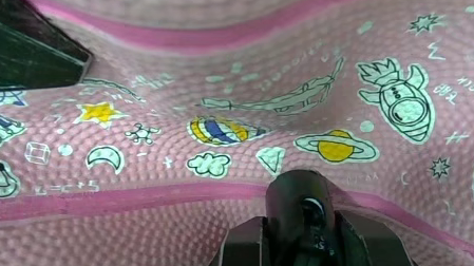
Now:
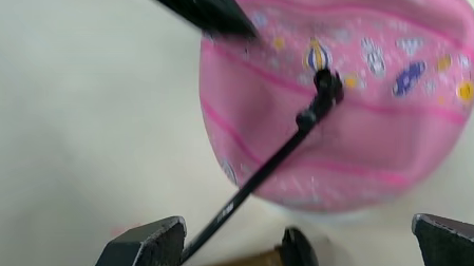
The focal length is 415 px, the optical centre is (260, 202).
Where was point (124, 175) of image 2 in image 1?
out of view
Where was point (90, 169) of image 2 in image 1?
out of view
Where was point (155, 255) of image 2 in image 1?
on the gripper
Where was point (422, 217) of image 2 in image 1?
on the gripper
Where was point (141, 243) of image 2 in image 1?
on the gripper
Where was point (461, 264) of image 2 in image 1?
on the gripper
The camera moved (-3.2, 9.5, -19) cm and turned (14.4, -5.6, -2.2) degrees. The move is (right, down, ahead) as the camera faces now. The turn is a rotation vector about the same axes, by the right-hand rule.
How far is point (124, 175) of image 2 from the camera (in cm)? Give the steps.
In image 1: out of view, so can't triangulate
Depth by eye ≈ 31.8 cm
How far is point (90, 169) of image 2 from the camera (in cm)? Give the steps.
In image 1: out of view, so can't triangulate
Depth by eye ≈ 32.4 cm
